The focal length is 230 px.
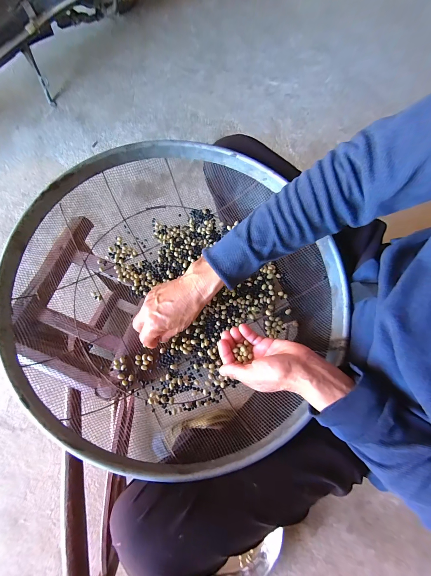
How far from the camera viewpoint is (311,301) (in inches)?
17.20

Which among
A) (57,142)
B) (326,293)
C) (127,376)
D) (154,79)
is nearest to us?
(127,376)

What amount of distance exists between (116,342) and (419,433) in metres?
0.441

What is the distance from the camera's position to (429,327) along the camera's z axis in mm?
285

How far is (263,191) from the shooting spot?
1.538 feet

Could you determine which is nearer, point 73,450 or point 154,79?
point 73,450

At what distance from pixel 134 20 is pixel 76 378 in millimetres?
1842

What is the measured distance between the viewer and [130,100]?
3.739ft

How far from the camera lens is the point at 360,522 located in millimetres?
612

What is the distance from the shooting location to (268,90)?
125.9cm

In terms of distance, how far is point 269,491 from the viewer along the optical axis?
25.7 cm

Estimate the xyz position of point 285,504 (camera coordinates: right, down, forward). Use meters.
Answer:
(0.079, 0.253, 0.256)

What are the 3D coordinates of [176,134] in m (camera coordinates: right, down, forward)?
(-0.181, -0.650, 1.072)

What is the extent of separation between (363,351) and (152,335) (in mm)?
295

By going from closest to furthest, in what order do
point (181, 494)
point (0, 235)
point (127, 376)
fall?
1. point (181, 494)
2. point (127, 376)
3. point (0, 235)

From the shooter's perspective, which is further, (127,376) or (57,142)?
(57,142)

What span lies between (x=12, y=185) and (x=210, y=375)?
115.4 centimetres

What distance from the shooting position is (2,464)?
599 mm

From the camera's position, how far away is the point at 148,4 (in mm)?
1397

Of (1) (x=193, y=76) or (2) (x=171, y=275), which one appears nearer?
(2) (x=171, y=275)

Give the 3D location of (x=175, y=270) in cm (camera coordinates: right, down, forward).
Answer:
(-8.1, -2.8, 44.5)

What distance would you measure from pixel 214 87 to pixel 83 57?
64.0 centimetres

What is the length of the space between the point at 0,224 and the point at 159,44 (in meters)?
1.225
